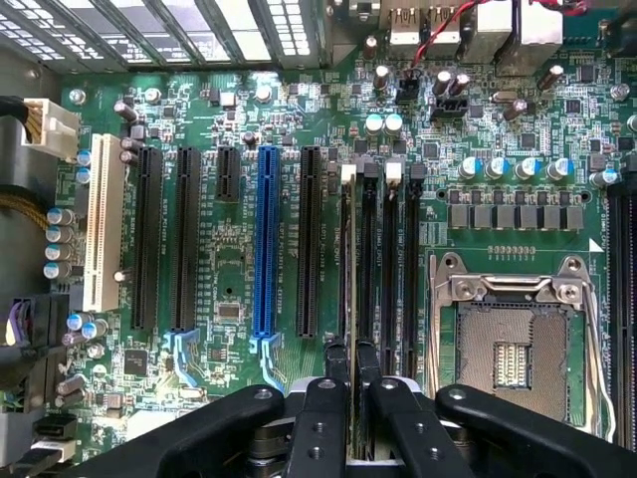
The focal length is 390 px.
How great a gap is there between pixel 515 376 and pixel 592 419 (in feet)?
0.124

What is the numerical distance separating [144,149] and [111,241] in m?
0.048

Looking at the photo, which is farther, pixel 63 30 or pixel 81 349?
pixel 81 349

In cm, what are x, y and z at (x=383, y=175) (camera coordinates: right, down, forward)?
(3.1, -3.2, 18.7)

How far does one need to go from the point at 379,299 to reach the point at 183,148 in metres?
0.119

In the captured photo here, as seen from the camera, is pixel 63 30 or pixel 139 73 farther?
pixel 139 73

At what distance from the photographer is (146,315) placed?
19.0 centimetres

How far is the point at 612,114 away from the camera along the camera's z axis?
7.23 inches

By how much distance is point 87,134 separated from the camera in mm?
204

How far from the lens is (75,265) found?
0.201m

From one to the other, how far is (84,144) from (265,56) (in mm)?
106

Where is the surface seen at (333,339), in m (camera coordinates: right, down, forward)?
(0.008, 0.046, 0.188)

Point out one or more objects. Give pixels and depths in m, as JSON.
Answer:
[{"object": "ram", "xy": [346, 280], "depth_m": 0.189}, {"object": "empty processor socket", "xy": [512, 363], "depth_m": 0.180}]

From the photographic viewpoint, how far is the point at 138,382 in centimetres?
19.7

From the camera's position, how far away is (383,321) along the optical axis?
184mm

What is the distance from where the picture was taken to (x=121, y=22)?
0.163m

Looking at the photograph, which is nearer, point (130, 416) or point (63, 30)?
point (63, 30)

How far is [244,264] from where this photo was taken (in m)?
0.195
